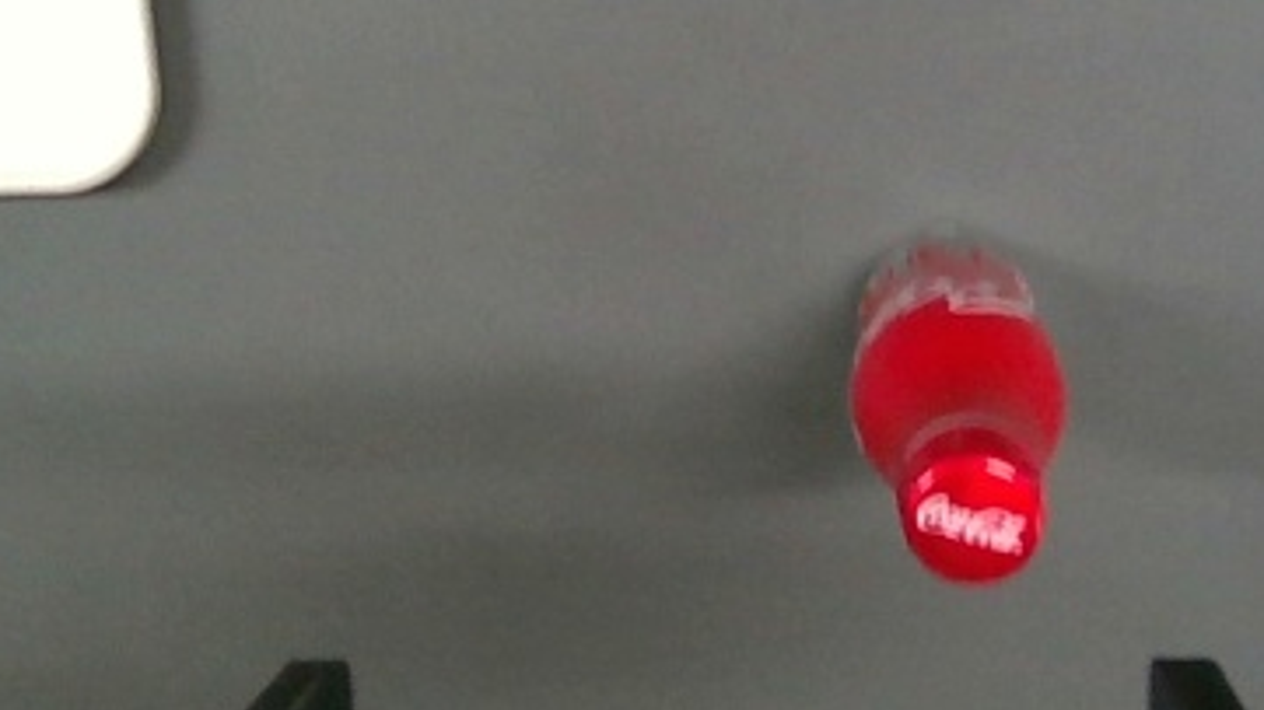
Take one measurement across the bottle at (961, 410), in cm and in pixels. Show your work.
Actual size ≈ 4.7 cm
Edges: (852, 410), (1062, 410)
Size in pixels = 1062 - 852 = 210 px
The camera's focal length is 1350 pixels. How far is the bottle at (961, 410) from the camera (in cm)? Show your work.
Depth = focal length × actual size / size in pixels = 1350 × 4.7 / 210 = 30.2 cm
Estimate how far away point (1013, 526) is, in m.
0.242
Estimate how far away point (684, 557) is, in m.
0.445
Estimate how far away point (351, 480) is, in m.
0.445
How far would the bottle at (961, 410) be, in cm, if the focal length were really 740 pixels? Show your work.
Depth = focal length × actual size / size in pixels = 740 × 4.7 / 210 = 16.6 cm
